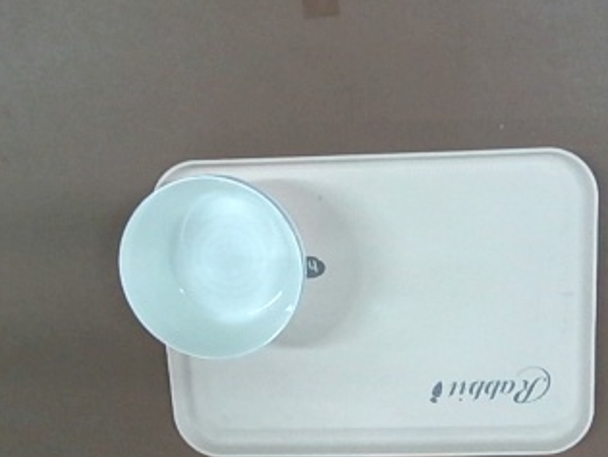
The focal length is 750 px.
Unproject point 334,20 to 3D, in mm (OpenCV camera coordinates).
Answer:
(22, -138, 508)

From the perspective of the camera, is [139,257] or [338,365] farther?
[338,365]

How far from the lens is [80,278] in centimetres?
56.8

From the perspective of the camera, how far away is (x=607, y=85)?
0.484m

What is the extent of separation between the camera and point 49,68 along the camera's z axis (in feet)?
1.792

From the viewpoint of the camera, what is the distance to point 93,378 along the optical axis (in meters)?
0.580

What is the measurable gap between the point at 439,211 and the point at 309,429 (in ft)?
0.625

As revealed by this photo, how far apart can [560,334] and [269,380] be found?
0.215m

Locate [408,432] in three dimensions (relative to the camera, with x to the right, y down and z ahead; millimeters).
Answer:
(78, 152, 544)

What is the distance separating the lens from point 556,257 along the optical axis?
50.6 cm

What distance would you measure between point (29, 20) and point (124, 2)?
0.068 meters

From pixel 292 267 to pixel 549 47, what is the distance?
22.4 centimetres

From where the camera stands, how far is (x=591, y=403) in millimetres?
516

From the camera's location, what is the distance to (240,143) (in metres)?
0.532

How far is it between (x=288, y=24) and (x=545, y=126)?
18.6cm

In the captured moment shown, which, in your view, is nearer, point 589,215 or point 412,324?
point 589,215

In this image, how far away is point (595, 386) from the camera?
51.8cm

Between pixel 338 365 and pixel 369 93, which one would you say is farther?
pixel 338 365

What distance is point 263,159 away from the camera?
1.742ft

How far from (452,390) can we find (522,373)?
0.171ft

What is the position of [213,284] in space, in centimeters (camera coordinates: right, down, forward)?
(-6.2, 4.0, 53.4)
